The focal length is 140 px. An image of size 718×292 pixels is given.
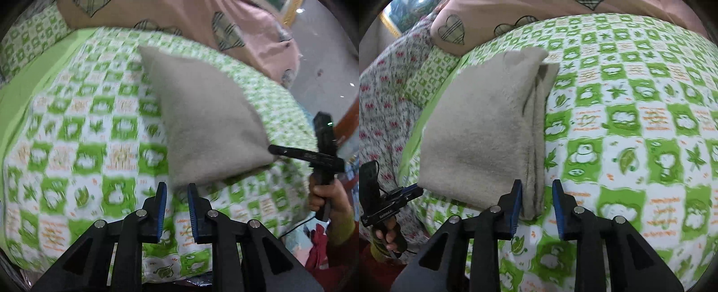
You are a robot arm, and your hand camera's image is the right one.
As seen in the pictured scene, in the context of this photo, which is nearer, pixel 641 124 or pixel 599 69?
pixel 641 124

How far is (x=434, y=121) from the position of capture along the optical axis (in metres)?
0.169

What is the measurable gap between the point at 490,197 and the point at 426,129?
160 mm

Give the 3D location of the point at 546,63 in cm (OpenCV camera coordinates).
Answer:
(2.0, -17.0, 23.6)

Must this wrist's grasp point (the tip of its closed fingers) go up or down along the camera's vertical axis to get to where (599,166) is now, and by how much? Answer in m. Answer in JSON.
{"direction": "up", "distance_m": 0.022}

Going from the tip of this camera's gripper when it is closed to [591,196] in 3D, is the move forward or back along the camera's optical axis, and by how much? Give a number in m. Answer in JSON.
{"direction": "back", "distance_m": 0.032}

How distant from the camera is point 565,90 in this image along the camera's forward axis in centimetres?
18.6

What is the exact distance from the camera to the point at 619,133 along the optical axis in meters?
0.111

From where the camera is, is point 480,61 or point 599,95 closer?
point 599,95

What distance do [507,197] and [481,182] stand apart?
53mm

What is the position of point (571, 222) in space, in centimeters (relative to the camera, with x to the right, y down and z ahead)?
(2.0, 4.2, 7.1)

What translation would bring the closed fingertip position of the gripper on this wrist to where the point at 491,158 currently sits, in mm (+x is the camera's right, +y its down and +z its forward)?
(-47, -27, 4)

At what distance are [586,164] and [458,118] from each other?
16.2 cm

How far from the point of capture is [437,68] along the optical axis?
0.470 metres

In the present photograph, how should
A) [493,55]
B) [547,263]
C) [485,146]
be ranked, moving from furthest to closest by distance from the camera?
1. [493,55]
2. [485,146]
3. [547,263]

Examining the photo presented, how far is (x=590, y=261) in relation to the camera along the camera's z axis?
41 mm

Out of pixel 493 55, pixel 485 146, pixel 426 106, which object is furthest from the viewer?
pixel 426 106

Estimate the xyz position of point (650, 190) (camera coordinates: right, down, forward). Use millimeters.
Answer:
(83, 30, 73)

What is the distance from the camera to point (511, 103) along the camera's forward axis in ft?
0.457

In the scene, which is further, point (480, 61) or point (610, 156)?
point (480, 61)

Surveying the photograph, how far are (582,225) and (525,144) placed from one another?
8.6 centimetres

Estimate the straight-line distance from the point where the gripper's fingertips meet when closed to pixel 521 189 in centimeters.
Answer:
2.3

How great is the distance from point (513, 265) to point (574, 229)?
89 mm

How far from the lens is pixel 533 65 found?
166mm

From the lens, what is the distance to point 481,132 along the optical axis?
14.0cm

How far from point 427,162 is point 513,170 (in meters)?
0.144

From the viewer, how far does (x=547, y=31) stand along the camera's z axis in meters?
0.279
